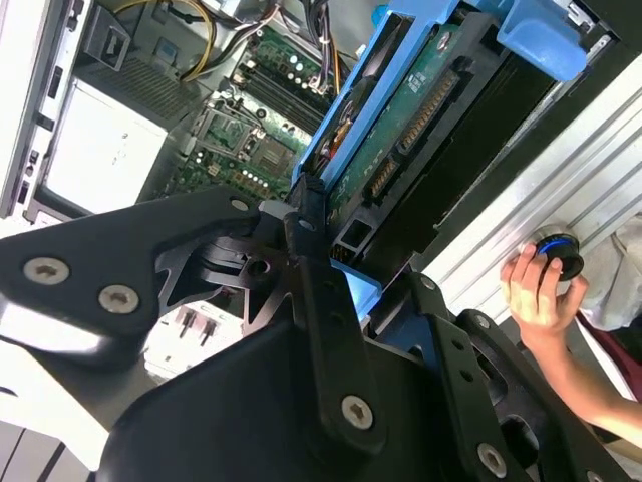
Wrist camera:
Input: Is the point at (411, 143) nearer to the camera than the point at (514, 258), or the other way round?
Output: The point at (411, 143).
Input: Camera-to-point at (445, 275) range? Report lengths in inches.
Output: 23.5 inches.
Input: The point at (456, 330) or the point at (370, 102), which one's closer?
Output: The point at (456, 330).
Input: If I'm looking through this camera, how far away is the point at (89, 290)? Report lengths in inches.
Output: 2.6 inches.
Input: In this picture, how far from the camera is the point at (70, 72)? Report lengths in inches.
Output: 11.8 inches.
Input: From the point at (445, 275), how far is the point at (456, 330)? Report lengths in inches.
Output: 20.4 inches.
